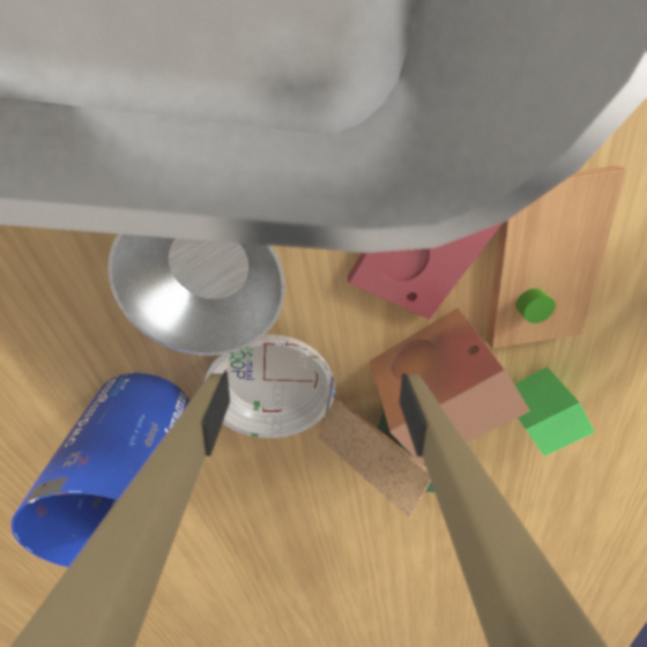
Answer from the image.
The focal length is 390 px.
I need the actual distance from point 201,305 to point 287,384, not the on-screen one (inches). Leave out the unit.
4.2
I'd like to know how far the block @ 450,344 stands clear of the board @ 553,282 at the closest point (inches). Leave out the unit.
0.2
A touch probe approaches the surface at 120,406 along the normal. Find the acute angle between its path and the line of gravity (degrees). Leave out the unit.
87
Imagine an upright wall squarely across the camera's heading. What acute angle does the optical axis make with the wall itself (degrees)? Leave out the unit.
33
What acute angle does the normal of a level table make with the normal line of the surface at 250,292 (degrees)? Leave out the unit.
51
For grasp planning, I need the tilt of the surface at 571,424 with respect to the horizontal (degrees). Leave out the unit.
0
